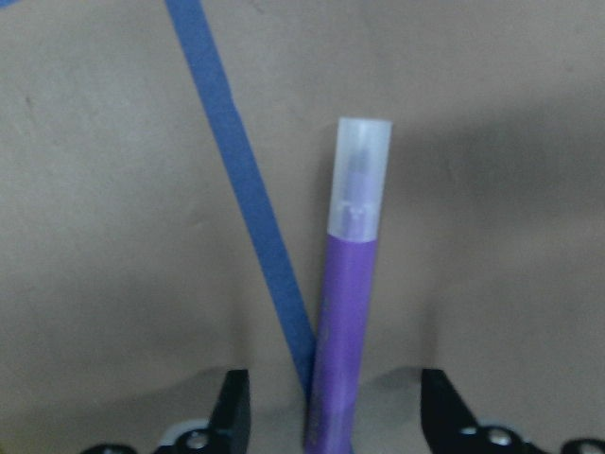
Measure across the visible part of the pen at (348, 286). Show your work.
Physical size ≈ 1.5 cm
Endpoints: (323, 284), (369, 289)
Apparent size = sqrt((369 - 323)^2 + (289 - 284)^2) = 46 px
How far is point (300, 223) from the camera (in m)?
0.14
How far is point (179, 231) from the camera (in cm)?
14.7
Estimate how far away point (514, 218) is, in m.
0.14
